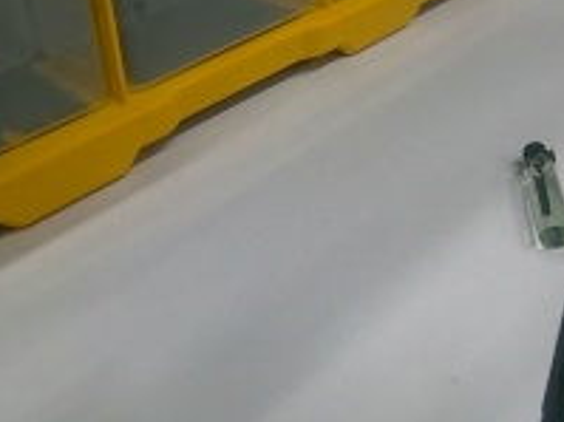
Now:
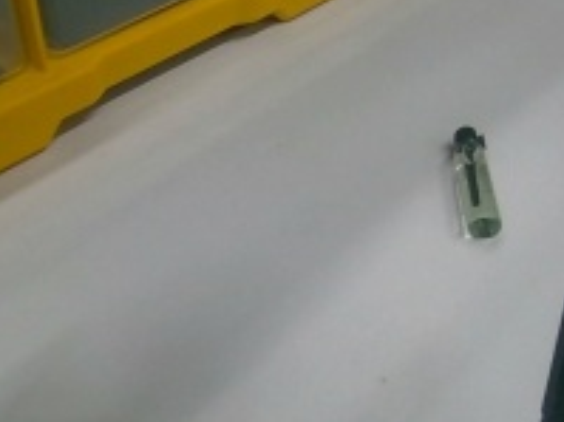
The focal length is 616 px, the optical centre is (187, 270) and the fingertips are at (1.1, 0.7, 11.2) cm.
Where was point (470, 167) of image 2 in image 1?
[540, 180]
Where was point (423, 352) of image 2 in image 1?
[495, 355]
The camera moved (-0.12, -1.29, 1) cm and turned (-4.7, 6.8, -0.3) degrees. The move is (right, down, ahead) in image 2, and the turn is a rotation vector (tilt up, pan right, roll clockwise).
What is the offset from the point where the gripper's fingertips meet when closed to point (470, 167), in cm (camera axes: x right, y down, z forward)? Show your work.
Same point in image 1: (540, 180)
Lens distortion: small
With the camera's turn undone = (540, 180) rotated by (4.7, -6.8, 0.3) degrees = (454, 136)
Shift in y = 136 - 167 = -31 px
Pixels from centre = 136 - 270 = -134 px
Depth = (focal length * move down - pixels from centre * move ahead) / shift = (616 * (-1.29) - (-134) * 1) / (-31) = (-794.64 - (-134)) / (-31) = -660.64 / (-31) = 21.3 cm
Right of the camera = (x - centre x) * depth / focal length = (470 - 187) * 21.3 / 616 = 9.8 cm
Down from the camera = (y - centre y) * depth / focal length = (167 - 270) * 21.3 / 616 = -3.6 cm
From the fingertips = (right, down, depth) - fingertips = (9.8, -3.6, 21.3) - (1.1, 0.7, 11.2) = (8.7, -4.3, 10.1) cm
If I closed now, would that point be between the fingertips? no
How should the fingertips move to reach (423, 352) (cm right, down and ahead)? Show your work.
Same point in image 1: (495, 355)
Lens distortion: small
With the camera's turn undone = (495, 355) rotated by (4.7, -6.8, 0.3) degrees = (406, 302)
Shift in y = 302 - 352 = -50 px
Pixels from centre = 302 - 270 = 32 px
Depth = (focal length * move down - pixels from centre * move ahead) / shift = (616 * (-1.29) - 32 * 1) / (-50) = (-794.64 - 32) / (-50) = -826.64 / (-50) = 16.5 cm
Right of the camera = (x - centre x) * depth / focal length = (423 - 187) * 16.5 / 616 = 6.3 cm
Down from the camera = (y - centre y) * depth / focal length = (352 - 270) * 16.5 / 616 = 2.2 cm
From the fingertips = (right, down, depth) - fingertips = (6.3, 2.2, 16.5) - (1.1, 0.7, 11.2) = (5.2, 1.5, 5.3) cm
If I closed now, would that point be between the fingertips? no
